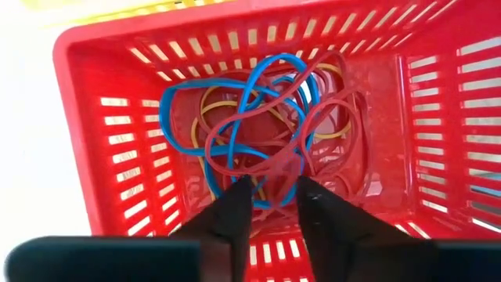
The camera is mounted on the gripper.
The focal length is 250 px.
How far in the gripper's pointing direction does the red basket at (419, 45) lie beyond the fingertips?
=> About 2.8 cm.
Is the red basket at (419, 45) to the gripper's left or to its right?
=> Right.
